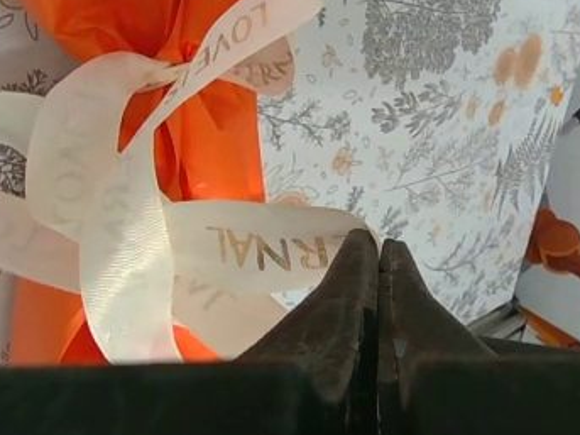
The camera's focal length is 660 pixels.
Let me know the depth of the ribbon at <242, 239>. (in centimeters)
19.1 centimeters
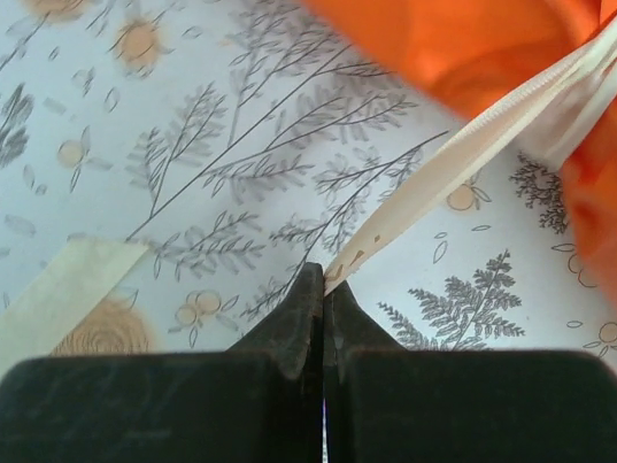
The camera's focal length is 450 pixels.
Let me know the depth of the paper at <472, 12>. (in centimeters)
14.7 centimeters
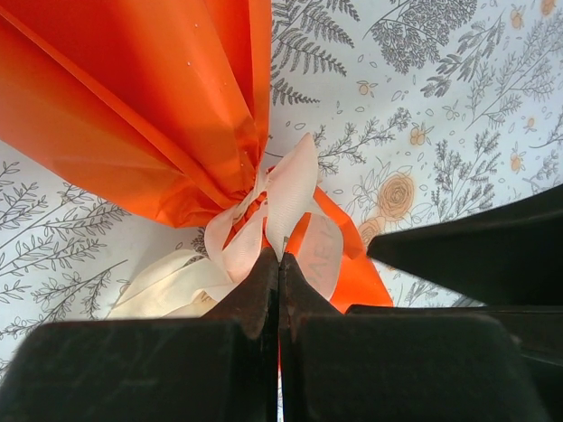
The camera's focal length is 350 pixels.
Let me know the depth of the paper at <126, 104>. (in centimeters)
14.2 centimeters
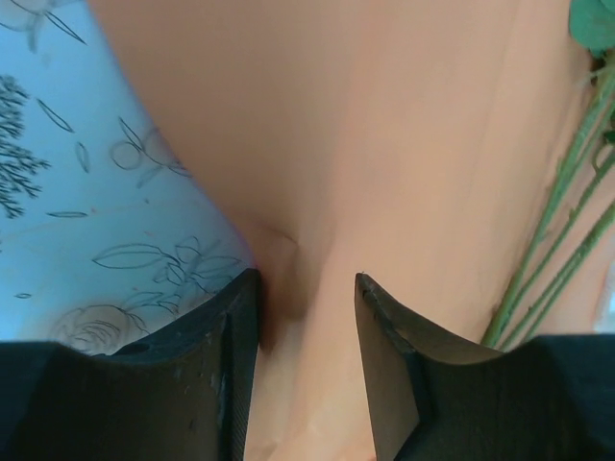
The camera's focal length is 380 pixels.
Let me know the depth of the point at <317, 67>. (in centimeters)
13.9 centimeters
